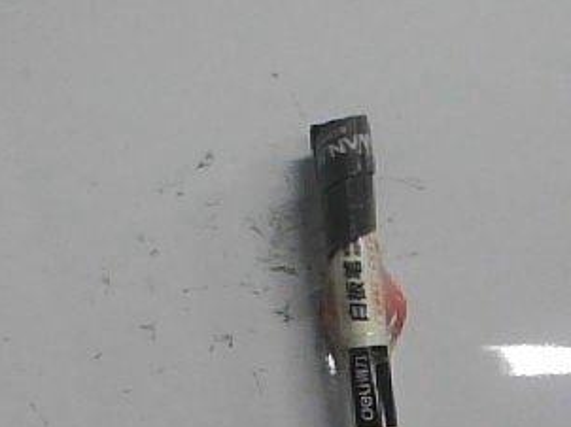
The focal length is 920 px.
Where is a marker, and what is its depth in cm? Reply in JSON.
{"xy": [365, 301], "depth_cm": 32.1}
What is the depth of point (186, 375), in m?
0.36
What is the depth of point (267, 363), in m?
0.35
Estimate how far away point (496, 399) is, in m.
0.34
